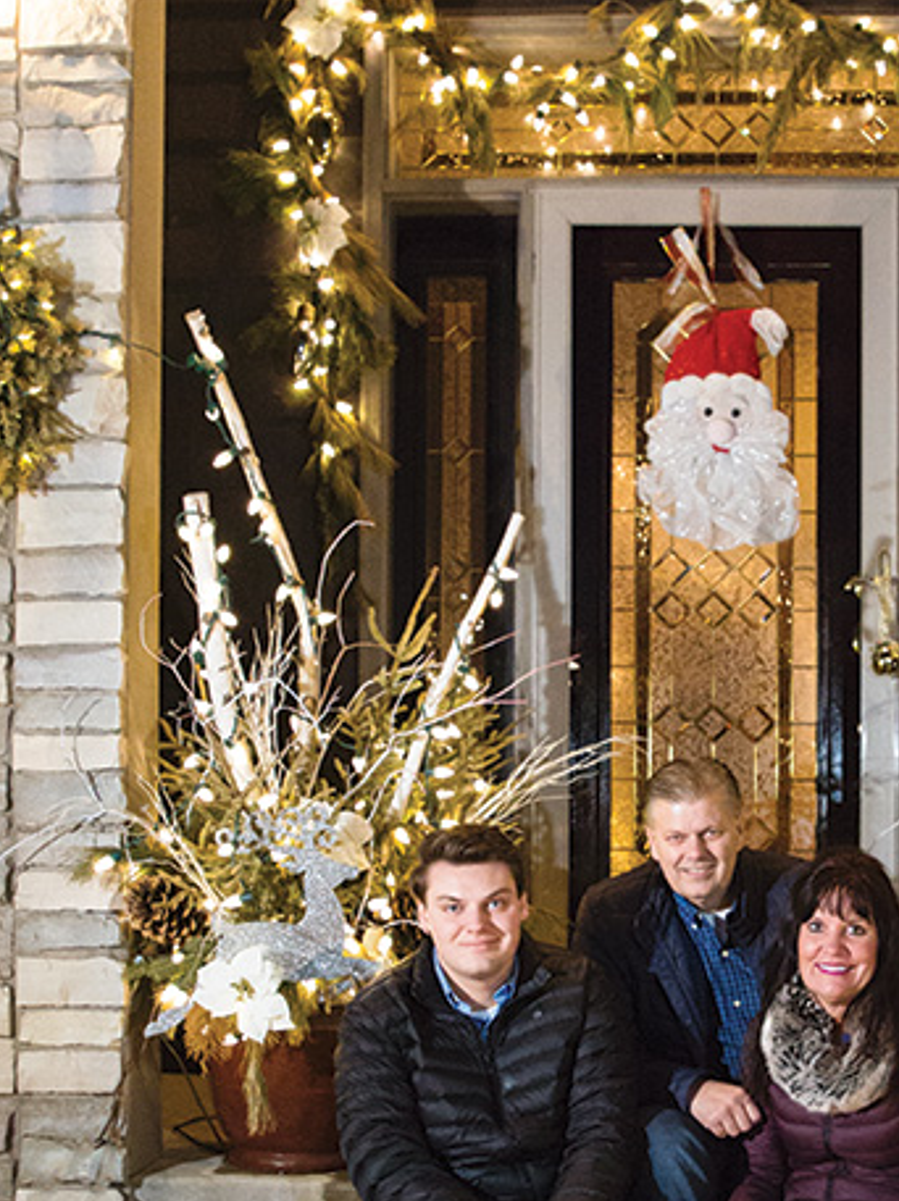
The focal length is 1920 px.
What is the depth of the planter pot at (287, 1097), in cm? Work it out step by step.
Edges: (319, 1016), (319, 1172)
Actual size ≈ 27.9 cm
Size in pixels = 1172 - 1016 = 156 px
Depth = focal length * actual size / size in pixels = 1920 * 27.9 / 156 = 343.4 cm
